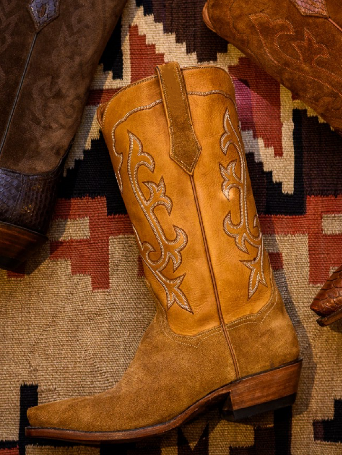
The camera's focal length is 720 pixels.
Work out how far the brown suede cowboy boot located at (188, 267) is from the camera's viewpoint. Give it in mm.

760 mm

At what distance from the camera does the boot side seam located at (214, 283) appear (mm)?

758 mm

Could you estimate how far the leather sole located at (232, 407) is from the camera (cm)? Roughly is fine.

77 cm

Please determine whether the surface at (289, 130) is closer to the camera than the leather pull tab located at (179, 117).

No

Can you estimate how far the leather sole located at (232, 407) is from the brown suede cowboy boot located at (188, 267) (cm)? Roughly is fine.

16 cm

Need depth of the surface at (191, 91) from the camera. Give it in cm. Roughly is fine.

76 cm

